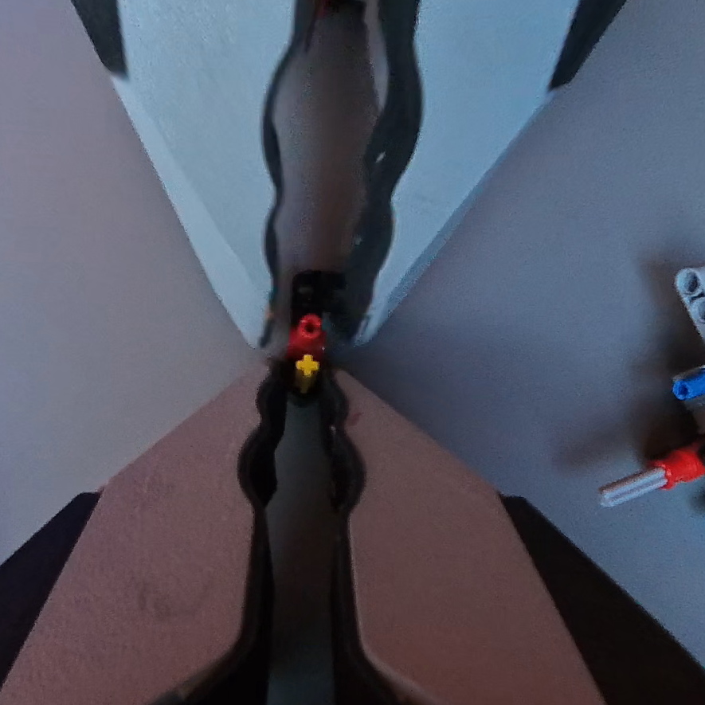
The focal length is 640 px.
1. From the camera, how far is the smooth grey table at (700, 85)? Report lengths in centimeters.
21.7
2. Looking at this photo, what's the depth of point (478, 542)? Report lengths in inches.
3.4
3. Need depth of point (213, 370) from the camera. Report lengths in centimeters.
15.1
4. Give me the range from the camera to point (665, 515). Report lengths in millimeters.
162
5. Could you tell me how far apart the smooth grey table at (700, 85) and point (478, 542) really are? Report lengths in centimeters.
19.0
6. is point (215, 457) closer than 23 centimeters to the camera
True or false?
true
